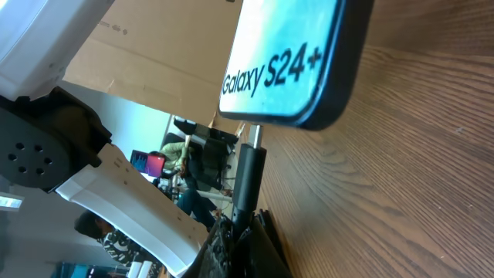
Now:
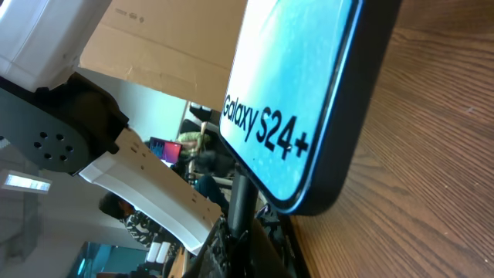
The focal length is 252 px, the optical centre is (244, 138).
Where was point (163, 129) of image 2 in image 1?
[146, 143]
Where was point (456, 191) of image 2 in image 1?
[450, 212]
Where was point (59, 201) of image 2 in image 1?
[31, 219]
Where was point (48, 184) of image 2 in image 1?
[19, 201]
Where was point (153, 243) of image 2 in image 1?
[133, 262]
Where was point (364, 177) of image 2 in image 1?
[355, 195]
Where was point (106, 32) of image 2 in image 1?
[87, 44]
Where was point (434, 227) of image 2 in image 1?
[430, 250]
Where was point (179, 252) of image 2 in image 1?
[161, 271]
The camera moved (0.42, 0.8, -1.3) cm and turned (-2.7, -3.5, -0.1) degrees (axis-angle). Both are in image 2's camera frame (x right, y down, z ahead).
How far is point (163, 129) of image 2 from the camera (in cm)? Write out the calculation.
Match in image 1: (146, 143)
Lens distortion: small
With the camera's turn undone = (146, 143) rotated by (2.7, 3.5, 0.1) degrees = (163, 131)
Disparity in y = 131 - 129 = 2 px, too small to triangulate
Depth: about 351.3 cm
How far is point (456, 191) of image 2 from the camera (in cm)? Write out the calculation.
Match in image 1: (450, 212)
Lens distortion: small
With the camera's turn undone = (450, 212) rotated by (2.7, 3.5, 0.1) degrees = (474, 203)
Disparity in x = 474 - 456 = 18 px
Pixels from centre = 474 - 244 = 230 px
Depth = (focal length * move right - pixels from centre * move ahead) / disparity = (252 * 0.42 - 230 * (-1.3)) / 18 = (105.84 - (-299)) / 18 = 404.84 / 18 = 22.5 cm
